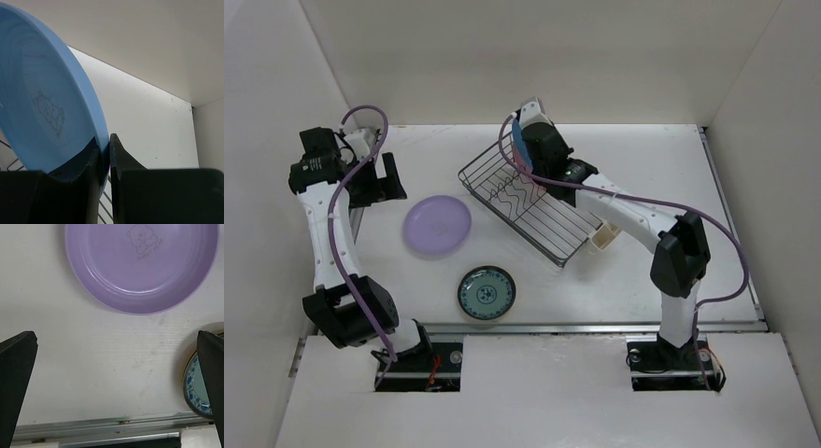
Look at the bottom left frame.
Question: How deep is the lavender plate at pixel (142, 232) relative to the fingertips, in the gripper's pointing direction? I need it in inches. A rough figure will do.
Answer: 9 in

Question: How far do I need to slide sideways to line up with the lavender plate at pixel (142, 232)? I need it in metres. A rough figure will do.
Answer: right 0.03 m

